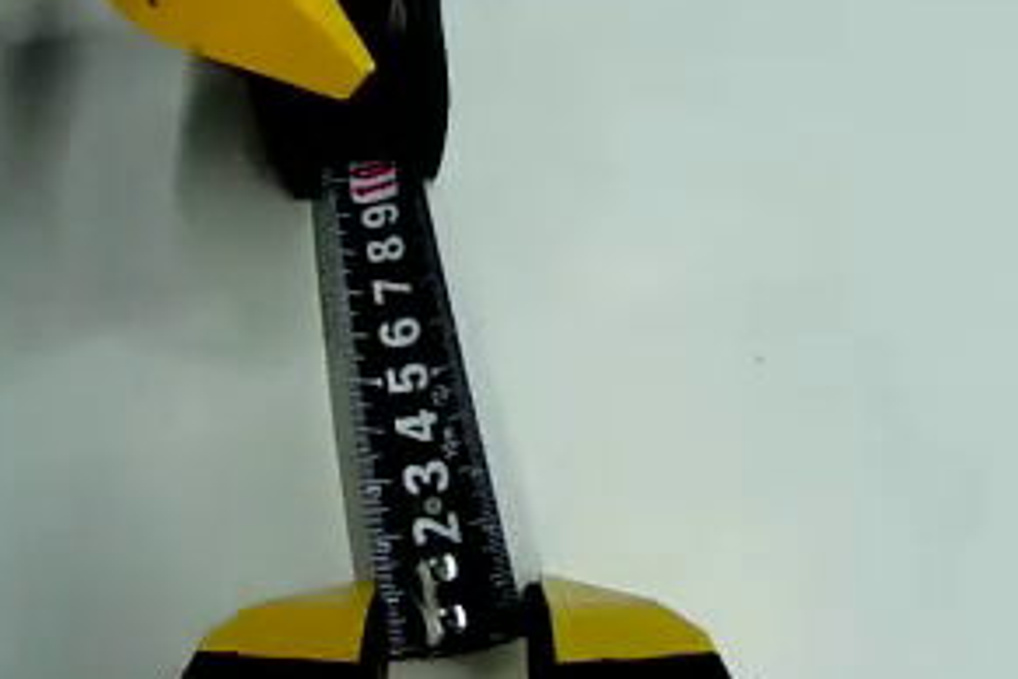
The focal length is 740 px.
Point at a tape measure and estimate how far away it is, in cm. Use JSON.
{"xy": [418, 477], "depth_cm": 12.5}
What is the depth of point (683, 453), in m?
0.14
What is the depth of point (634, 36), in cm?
20.8
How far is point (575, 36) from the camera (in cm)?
20.8
